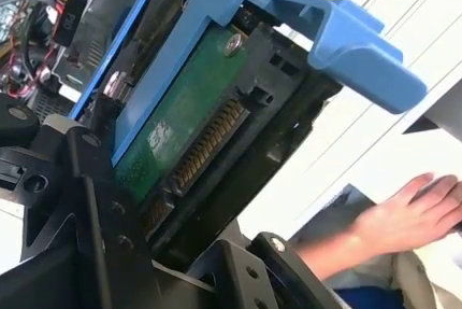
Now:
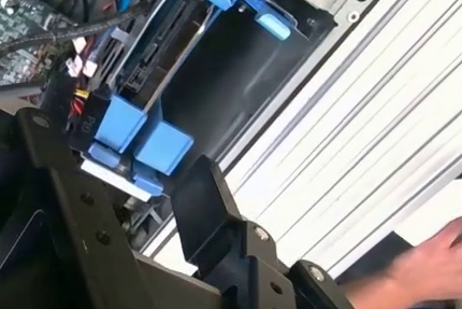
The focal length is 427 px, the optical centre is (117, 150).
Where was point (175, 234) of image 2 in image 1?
hidden
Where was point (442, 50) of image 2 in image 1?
[390, 4]
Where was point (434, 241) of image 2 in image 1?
[395, 199]
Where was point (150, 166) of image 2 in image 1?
hidden
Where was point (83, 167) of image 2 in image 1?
[60, 91]
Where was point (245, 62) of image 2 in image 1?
hidden
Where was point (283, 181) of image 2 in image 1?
hidden
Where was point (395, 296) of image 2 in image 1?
[359, 252]
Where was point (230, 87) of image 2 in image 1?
hidden
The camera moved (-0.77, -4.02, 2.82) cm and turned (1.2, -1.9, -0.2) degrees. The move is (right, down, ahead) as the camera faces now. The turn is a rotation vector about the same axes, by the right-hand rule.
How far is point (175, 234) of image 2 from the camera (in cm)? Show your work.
In image 1: hidden, so can't triangulate
Depth ≈ 24.6 cm
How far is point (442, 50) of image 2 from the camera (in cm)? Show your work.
In image 1: (390, 4)
Lens distortion: too large to triangulate
Depth ≈ 34.3 cm
